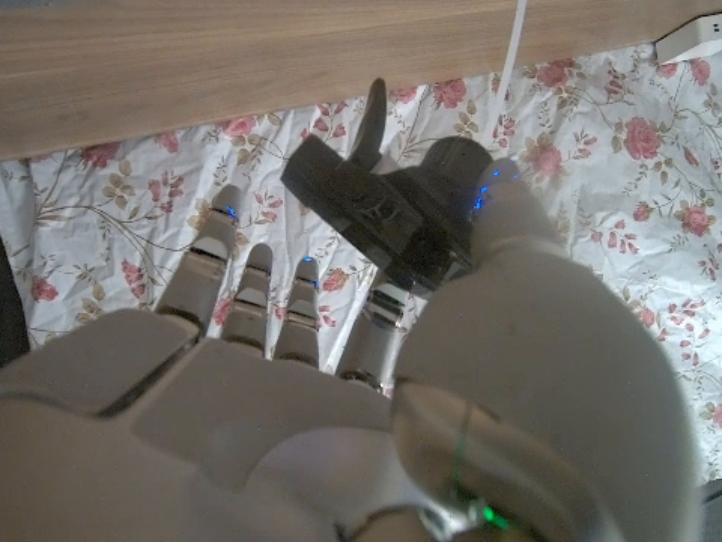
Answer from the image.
- Check whether the distance from the camera to the spot at pixel (709, 375) exceeds 1.1 m.
- no
- How far away does the spot at pixel (381, 62) sit from the point where this was shot? Roughly is fine.
- Somewhere near 0.48 m.
- Can you see whether the spot at pixel (709, 121) or the spot at pixel (435, 47) is farther from the camera?
- The spot at pixel (709, 121) sits farther back.
- Tell me how far into the scene the spot at pixel (536, 97) sits, measured from the camera. Roughly is fine.
- I'd estimate 0.65 m.
- How far back from the lens is the spot at pixel (128, 265)? Roughly is fine.
- It's roughly 0.49 m from the lens.
- Compute the depth of the spot at pixel (24, 240) in camera coordinates. Roughly is fine.
- Its depth is about 0.46 m.
- Not the pixel distance, the real one: how far is the spot at pixel (536, 97) from the spot at pixel (381, 62)? Roughly is fine.
- Best guess: 0.34 m.
